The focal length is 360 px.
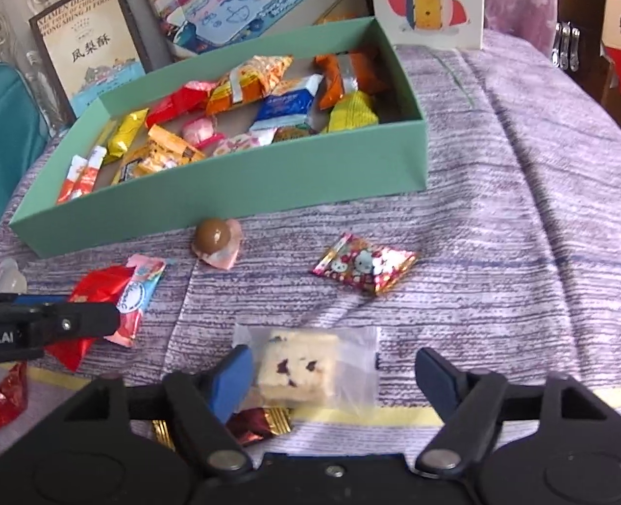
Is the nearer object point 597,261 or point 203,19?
point 597,261

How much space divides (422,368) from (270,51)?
39.0 cm

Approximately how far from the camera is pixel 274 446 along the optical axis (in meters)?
0.161

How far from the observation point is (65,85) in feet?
1.512

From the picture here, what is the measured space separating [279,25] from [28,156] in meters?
0.496

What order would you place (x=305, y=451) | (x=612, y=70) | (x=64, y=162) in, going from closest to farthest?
1. (x=305, y=451)
2. (x=64, y=162)
3. (x=612, y=70)

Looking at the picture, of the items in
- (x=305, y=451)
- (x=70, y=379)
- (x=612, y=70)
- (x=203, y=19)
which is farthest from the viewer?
(x=612, y=70)

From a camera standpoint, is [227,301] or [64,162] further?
[64,162]

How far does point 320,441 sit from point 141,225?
214mm

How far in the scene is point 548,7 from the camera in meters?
0.396

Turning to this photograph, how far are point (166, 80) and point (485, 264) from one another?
0.419 m

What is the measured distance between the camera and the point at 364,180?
0.239m

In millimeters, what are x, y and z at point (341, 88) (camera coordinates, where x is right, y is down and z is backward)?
(28, -154, -318)

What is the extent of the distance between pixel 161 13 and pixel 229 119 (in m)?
0.274

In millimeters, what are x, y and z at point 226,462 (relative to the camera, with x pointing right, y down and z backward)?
(-15, 35, -54)

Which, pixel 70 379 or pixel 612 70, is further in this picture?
pixel 612 70

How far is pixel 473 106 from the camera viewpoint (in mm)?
291

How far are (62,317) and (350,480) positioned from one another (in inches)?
5.48

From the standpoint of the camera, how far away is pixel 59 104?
518mm

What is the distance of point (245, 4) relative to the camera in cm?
42.9

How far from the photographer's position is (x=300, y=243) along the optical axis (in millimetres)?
240

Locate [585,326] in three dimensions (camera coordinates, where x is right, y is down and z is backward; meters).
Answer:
(0.152, 0.040, -0.157)

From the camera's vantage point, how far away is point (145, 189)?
241 mm
